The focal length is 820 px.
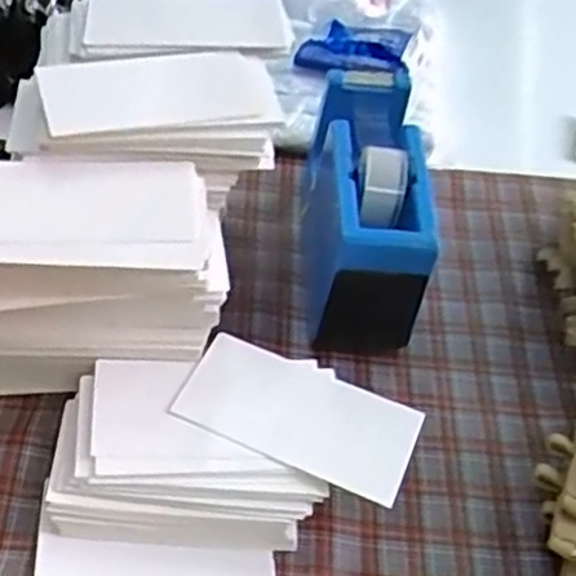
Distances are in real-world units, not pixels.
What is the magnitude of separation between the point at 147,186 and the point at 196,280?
0.164 ft

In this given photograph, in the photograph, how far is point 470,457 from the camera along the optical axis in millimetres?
387

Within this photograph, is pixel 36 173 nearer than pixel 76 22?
Yes

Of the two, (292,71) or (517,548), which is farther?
(292,71)

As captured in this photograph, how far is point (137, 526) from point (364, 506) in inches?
3.93

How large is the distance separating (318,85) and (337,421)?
0.26 metres

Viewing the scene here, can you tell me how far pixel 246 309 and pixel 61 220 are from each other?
0.408 ft

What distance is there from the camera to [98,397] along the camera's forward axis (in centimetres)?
34.8

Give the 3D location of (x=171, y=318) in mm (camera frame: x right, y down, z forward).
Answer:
(-51, 13, 357)

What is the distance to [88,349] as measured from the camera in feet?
1.17

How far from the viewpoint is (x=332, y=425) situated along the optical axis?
1.159ft

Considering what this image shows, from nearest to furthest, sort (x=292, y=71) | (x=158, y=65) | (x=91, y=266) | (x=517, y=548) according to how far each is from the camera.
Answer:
(x=91, y=266) → (x=517, y=548) → (x=158, y=65) → (x=292, y=71)

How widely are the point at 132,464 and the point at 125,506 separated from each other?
1.8cm

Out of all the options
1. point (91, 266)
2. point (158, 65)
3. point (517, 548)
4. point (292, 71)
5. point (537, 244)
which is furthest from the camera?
point (292, 71)

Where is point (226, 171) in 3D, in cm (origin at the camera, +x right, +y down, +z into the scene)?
(-2.8, -5.3, 38.0)

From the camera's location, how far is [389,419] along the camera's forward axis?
0.36 meters

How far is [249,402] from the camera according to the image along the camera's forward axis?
0.36 metres

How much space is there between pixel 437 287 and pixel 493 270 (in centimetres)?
3.6

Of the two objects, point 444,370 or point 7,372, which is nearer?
point 7,372

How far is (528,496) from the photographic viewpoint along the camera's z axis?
377 mm

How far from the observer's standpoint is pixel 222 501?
329mm

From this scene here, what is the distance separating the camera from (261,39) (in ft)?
1.36

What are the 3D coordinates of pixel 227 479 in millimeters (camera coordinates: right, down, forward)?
(-24, 79, 330)
